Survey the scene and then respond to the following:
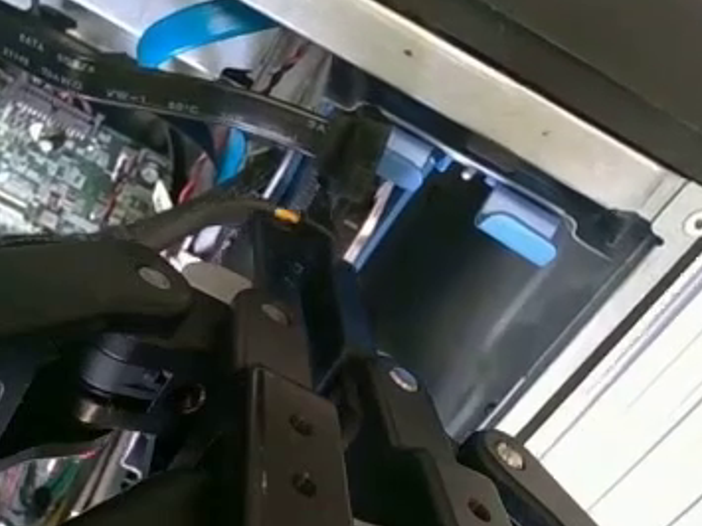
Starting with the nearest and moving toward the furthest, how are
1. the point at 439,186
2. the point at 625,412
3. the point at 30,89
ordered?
the point at 439,186, the point at 30,89, the point at 625,412

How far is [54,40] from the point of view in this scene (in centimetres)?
13.6

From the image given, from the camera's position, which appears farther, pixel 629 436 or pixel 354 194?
pixel 629 436

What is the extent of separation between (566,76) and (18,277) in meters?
0.096

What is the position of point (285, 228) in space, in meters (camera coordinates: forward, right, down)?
(0.151, -0.013, -0.007)

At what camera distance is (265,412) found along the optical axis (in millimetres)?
92

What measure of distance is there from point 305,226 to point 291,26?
1.51 inches

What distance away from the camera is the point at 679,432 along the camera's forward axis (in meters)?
0.375

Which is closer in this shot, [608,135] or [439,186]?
[608,135]

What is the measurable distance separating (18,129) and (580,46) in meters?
0.236

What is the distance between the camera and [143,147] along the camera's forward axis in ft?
0.996

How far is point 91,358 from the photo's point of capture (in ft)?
0.328

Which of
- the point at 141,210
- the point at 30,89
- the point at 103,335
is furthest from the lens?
the point at 141,210

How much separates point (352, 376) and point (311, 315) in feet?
0.067

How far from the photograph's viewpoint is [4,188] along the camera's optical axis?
1.021 ft

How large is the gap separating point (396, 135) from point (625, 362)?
24.2 centimetres

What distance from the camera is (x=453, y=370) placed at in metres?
0.216

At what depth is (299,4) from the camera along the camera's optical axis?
0.439 feet

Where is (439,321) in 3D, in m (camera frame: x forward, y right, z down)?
(0.219, 0.024, 0.016)

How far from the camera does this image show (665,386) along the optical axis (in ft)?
1.193

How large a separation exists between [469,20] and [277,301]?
0.057m

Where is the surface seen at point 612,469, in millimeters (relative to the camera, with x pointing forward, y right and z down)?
(387, 125, 100)
